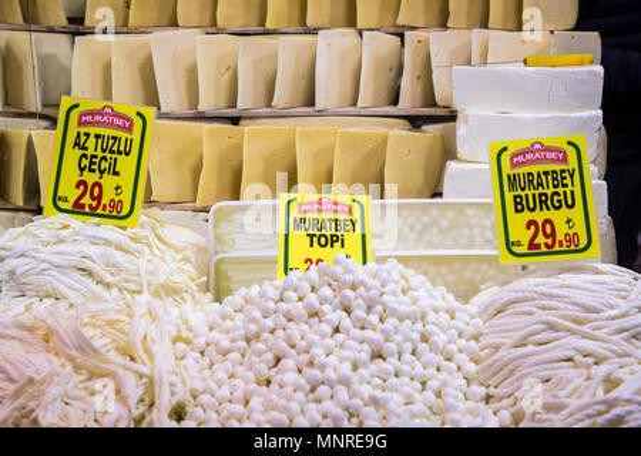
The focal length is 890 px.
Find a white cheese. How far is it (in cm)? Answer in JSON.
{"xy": [527, 89], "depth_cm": 128.9}
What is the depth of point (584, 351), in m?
0.871
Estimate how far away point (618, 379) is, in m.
0.844
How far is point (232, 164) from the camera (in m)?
1.477
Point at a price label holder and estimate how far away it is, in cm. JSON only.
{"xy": [100, 161], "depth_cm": 104.9}
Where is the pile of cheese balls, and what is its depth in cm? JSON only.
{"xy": [338, 355], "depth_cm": 86.3}
